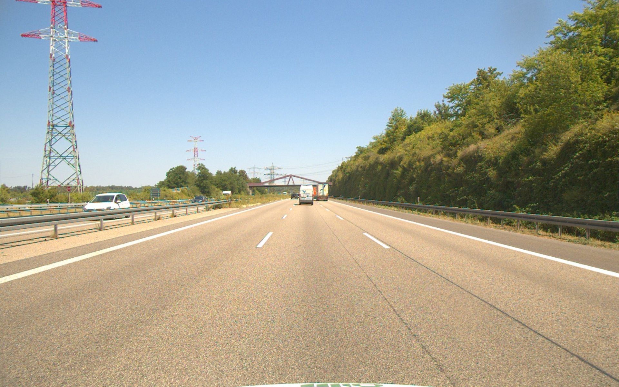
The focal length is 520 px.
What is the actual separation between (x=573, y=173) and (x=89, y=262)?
22.1m

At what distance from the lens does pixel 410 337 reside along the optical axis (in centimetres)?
568

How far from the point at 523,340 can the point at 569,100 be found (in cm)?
2596

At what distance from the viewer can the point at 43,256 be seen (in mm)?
12321

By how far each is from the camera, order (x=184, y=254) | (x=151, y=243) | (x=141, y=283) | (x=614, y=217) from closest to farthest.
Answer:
1. (x=141, y=283)
2. (x=184, y=254)
3. (x=151, y=243)
4. (x=614, y=217)

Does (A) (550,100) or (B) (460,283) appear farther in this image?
(A) (550,100)

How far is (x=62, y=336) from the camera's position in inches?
218

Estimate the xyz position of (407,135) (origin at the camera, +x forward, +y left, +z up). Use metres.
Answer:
(79.86, -14.24, 7.94)

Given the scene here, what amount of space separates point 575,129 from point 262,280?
22.4 m

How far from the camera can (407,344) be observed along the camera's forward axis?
17.6 ft

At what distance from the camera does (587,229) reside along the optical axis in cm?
2111

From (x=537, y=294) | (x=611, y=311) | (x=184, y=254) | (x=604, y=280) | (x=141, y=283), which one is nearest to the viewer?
(x=611, y=311)

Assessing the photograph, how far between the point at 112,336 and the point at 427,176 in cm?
5037

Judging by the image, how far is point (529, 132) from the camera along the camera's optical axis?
1242 inches

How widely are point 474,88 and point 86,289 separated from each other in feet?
161

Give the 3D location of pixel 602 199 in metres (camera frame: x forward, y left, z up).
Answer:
(22.24, -12.31, -0.36)

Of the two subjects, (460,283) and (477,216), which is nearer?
(460,283)

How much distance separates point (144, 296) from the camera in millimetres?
7739

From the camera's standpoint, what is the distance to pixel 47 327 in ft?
19.4

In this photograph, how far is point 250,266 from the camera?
11.1m

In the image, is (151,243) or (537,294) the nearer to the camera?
(537,294)

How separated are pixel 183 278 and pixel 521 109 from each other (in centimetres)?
3427

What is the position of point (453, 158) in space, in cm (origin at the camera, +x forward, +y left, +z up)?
(4682, -1246, 274)
